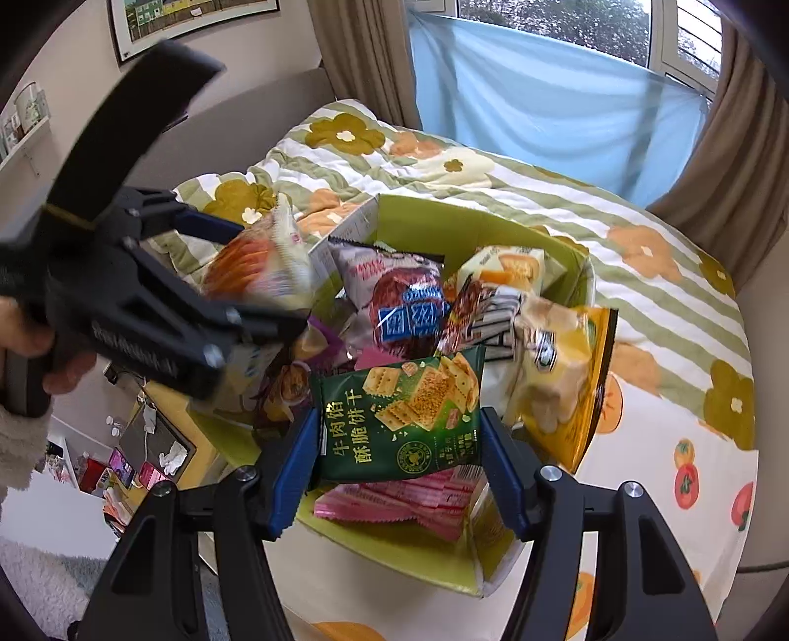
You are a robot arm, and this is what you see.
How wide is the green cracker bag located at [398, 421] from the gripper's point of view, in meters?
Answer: 0.061 meters wide.
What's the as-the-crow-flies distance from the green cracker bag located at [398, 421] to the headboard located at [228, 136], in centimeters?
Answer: The distance is about 124.6 centimeters.
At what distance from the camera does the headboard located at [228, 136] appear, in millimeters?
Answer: Its depth is about 836 millimeters.
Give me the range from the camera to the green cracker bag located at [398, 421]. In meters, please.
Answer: Its depth is about 0.110 meters.
